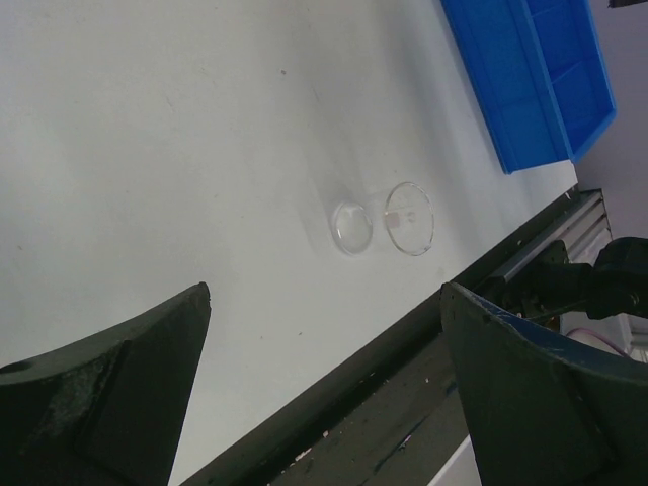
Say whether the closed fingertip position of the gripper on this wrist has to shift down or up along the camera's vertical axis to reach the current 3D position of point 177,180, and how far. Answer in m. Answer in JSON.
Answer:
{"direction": "up", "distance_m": 0.062}

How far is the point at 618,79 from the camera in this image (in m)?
0.639

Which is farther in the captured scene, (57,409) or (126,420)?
(126,420)

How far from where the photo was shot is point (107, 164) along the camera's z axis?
243mm

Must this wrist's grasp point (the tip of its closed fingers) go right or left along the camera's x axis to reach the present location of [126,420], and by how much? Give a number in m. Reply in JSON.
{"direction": "left", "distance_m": 0.044}

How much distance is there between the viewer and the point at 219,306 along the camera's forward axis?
279mm

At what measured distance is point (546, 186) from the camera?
1.965ft

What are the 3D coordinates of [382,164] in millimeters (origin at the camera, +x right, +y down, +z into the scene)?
(54, -80, 390)

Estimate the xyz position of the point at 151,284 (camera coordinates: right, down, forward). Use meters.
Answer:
(-0.113, 0.024, 0.253)

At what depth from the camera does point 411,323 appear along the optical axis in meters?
0.398

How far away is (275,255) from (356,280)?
0.280 feet

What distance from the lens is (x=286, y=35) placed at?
1.092 ft

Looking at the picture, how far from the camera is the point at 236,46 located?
304 millimetres

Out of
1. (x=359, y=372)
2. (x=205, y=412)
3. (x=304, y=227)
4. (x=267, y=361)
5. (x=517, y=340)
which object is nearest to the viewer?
(x=517, y=340)

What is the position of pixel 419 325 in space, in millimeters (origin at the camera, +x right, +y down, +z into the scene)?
(95, 81, 406)

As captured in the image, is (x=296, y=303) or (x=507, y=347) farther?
(x=296, y=303)

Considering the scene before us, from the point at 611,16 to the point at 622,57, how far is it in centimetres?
6.4

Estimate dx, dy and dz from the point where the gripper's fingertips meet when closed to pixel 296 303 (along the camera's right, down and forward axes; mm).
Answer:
(-23, 28, 168)

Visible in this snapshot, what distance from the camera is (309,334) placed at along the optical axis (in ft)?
1.057

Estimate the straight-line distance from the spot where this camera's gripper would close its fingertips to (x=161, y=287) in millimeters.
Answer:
151

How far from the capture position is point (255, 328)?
294 millimetres

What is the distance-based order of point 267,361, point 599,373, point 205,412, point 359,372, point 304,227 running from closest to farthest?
1. point 599,373
2. point 205,412
3. point 267,361
4. point 304,227
5. point 359,372

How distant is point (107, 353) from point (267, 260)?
0.221 m

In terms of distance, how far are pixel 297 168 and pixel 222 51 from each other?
104 millimetres

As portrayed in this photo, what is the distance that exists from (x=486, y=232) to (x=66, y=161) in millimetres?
439

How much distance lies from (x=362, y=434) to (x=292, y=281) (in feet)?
0.491
